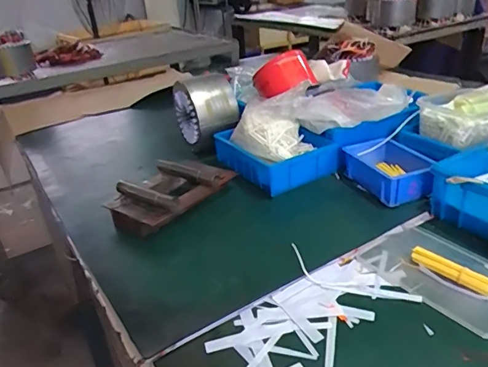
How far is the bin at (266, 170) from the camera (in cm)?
81.2
